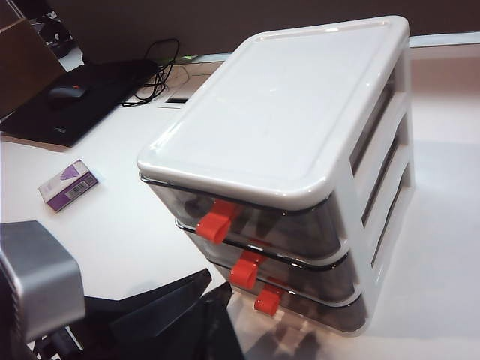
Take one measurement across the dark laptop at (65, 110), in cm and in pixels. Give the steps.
Physical span ≈ 30.6 cm
Opposite edges: (26, 140), (135, 59)
Apparent span = √((135 - 26)² + (140 - 59)²) = 136 px
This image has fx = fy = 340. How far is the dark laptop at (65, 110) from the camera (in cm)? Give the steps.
Depth = focal length · physical span / apparent span = 340 · 30.6 / 136 = 76.5 cm
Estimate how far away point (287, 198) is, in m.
0.155
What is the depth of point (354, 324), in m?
0.242
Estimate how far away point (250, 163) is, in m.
0.178
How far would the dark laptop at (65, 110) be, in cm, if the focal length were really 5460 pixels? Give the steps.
Depth = focal length · physical span / apparent span = 5460 · 30.6 / 136 = 1228.5 cm
